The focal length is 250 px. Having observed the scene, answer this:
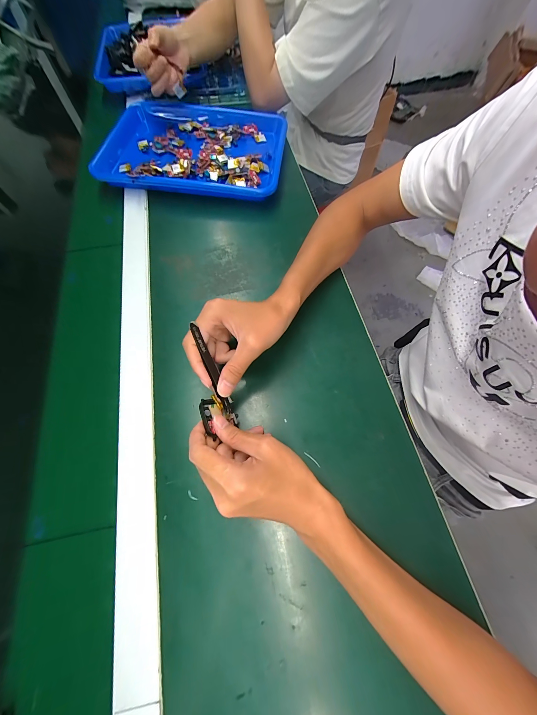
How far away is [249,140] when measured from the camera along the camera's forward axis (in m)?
0.53

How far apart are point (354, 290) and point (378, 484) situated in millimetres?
1098

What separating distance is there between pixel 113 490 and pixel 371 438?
23.25 inches

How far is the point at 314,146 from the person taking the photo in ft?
2.42

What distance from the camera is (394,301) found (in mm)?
1230

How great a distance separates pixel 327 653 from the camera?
0.23m

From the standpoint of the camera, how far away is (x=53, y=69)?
101.5cm

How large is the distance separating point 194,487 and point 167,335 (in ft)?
0.65

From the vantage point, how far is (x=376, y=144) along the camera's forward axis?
4.041 ft

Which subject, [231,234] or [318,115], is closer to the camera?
[231,234]

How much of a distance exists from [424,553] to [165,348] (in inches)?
14.67

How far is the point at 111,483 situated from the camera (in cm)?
58.5

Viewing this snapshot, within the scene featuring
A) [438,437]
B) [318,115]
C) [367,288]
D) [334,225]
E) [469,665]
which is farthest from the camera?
[367,288]

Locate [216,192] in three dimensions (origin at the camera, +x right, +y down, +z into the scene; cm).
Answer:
(-9.1, -28.9, 44.1)

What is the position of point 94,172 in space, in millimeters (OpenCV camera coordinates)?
(-302, -322, 440)

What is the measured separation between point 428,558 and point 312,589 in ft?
0.39

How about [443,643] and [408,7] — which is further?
[408,7]

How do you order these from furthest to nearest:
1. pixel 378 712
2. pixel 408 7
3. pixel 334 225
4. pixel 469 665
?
pixel 408 7
pixel 334 225
pixel 378 712
pixel 469 665

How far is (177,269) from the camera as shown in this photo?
40.3 centimetres

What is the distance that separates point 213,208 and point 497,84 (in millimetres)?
1974

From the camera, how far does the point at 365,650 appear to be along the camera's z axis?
22.8 cm

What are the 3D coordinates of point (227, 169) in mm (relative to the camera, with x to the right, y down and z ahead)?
(-75, -346, 467)
